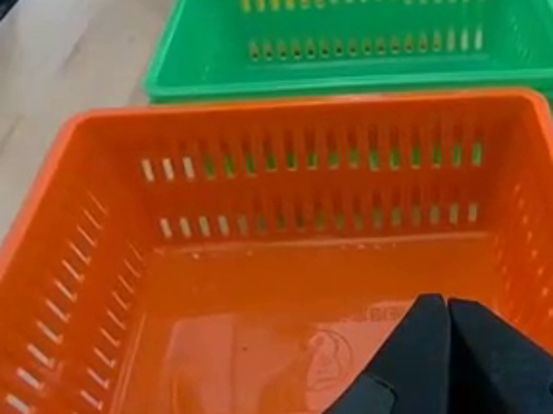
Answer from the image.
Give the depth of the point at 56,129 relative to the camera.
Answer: 32.5 cm
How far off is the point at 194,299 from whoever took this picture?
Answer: 23.3 cm
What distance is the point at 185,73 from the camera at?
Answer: 26.2 cm
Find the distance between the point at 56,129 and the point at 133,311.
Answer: 13.4 cm
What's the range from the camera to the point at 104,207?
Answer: 22.2 cm
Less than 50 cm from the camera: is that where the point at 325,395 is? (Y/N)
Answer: Y
